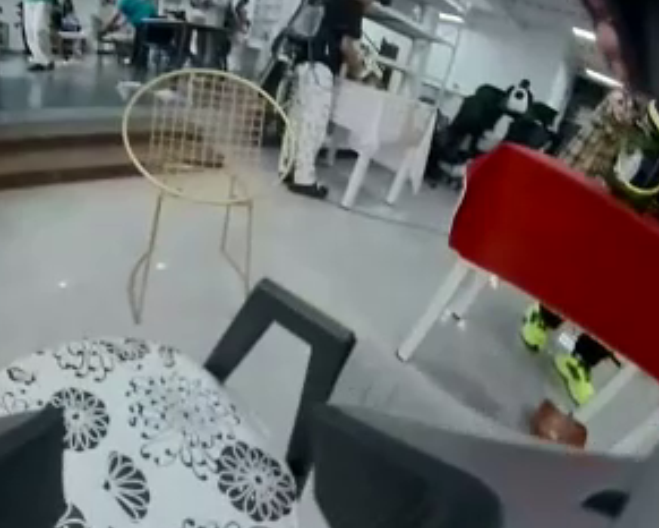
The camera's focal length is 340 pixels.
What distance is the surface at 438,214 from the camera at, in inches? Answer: 113.4 in
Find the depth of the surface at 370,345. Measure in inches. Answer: 51.2 in
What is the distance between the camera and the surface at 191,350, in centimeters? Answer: 95.4 cm
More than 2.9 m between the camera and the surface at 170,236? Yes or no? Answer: no
